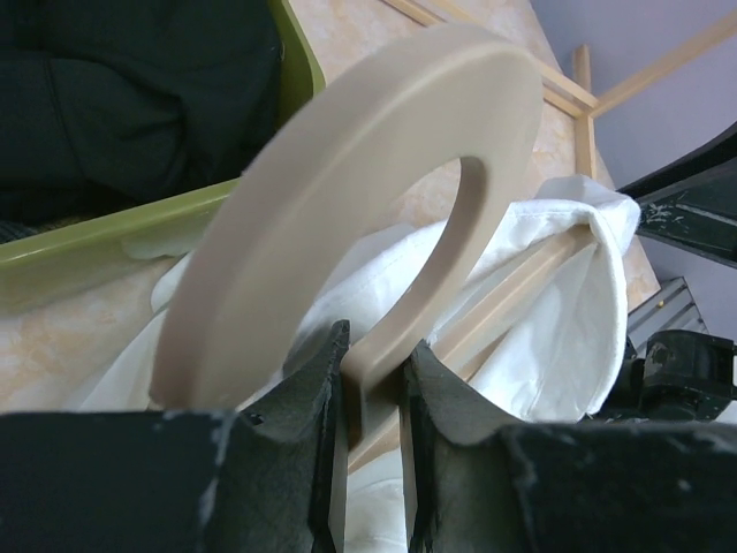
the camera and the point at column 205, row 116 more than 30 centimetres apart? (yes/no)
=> no
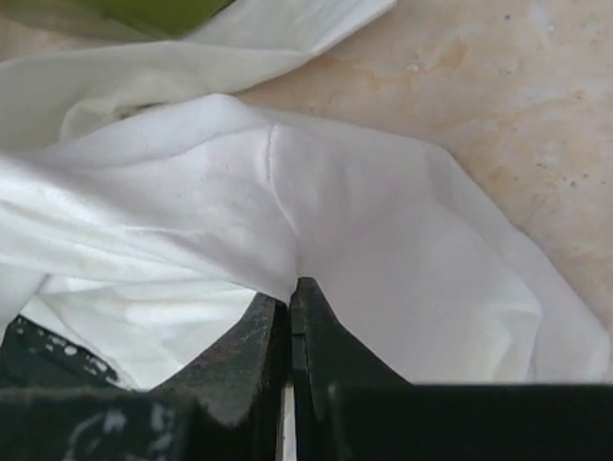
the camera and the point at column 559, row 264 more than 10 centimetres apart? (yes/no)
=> yes
